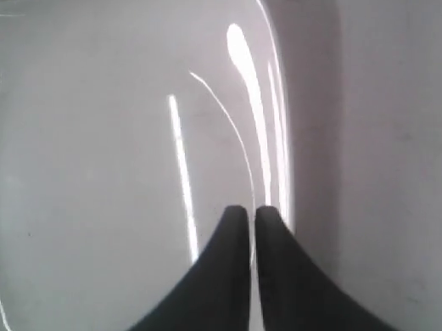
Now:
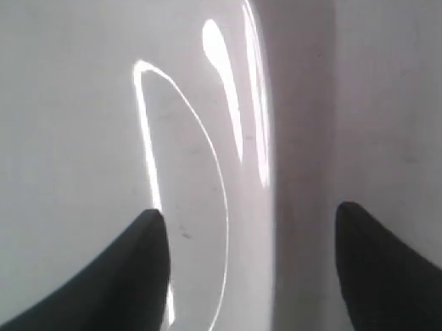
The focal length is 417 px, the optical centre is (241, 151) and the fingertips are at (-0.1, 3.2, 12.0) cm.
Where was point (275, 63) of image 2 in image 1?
[291, 63]
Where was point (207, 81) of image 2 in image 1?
[233, 81]
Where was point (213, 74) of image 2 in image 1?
[237, 74]
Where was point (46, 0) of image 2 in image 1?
[101, 24]
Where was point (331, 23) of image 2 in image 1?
[336, 24]
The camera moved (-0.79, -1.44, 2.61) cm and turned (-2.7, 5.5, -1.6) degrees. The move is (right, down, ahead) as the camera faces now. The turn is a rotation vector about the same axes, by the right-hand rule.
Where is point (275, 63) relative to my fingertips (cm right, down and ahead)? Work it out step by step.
Same point in image 1: (291, 63)
Lens distortion: small
Corrected for the turn = (291, 63) rotated by (2.7, -5.5, 1.6) degrees = (254, 44)
Disparity in x = 254 - 275 = -21 px
Pixels from centre = 254 - 241 = 13 px
Depth = (focal length · move right - pixels from centre · move ahead) / disparity = (417 · (-0.79) - 13 · 2.61) / (-21) = (-329.43 - 33.93) / (-21) = -363.36 / (-21) = 17.3 cm
Right of the camera = (x - centre x) · depth / focal length = (275 - 241) · 17.3 / 417 = 1.4 cm
Down from the camera = (y - centre y) · depth / focal length = (63 - 151) · 17.3 / 417 = -3.7 cm
From the fingertips = (right, down, depth) - fingertips = (1.4, -3.7, 17.3) - (-0.1, 3.2, 12.0) = (1.5, -6.9, 5.3) cm
Is that point where the fingertips would close? no
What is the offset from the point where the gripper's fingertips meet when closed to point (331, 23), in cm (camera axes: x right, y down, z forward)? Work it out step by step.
Same point in image 1: (336, 24)
Lens distortion: small
Corrected for the turn = (336, 24) rotated by (2.7, -5.5, 1.6) degrees = (300, 7)
Disparity in x = 300 - 331 = -31 px
Pixels from centre = 300 - 241 = 59 px
Depth = (focal length · move right - pixels from centre · move ahead) / disparity = (417 · (-0.79) - 59 · 2.61) / (-31) = (-329.43 - 153.99) / (-31) = -483.42 / (-31) = 15.6 cm
Right of the camera = (x - centre x) · depth / focal length = (331 - 241) · 15.6 / 417 = 3.4 cm
Down from the camera = (y - centre y) · depth / focal length = (23 - 151) · 15.6 / 417 = -4.8 cm
From the fingertips = (right, down, depth) - fingertips = (3.4, -4.8, 15.6) - (-0.1, 3.2, 12.0) = (3.5, -8.0, 3.6) cm
Is that point where the fingertips would close? no
